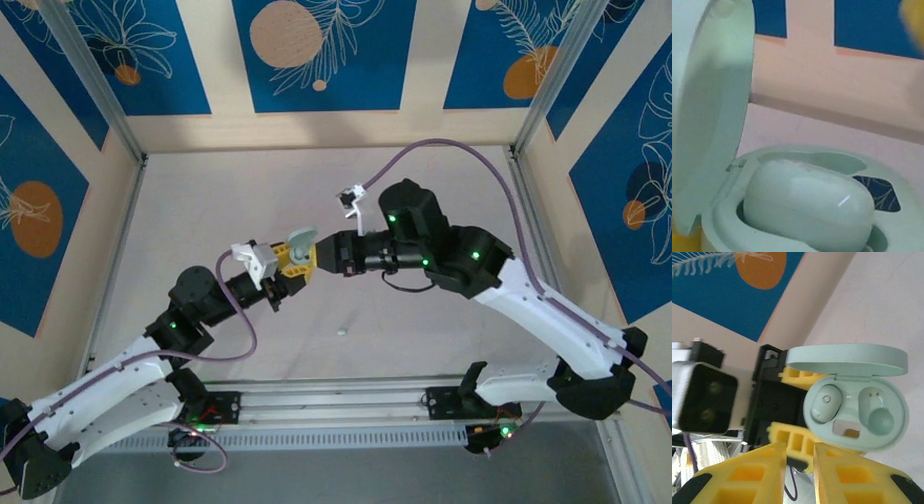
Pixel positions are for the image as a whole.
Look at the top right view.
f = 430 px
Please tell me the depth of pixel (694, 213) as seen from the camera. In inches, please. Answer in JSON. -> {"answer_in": 2.8}
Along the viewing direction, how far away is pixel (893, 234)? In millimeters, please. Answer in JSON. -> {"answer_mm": 67}
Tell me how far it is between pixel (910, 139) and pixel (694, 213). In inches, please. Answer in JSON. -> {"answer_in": 31.2}
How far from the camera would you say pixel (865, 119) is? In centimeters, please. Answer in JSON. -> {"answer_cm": 86.6}
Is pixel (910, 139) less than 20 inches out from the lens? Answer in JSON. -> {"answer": false}
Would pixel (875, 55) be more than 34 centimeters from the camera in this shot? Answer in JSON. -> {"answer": true}
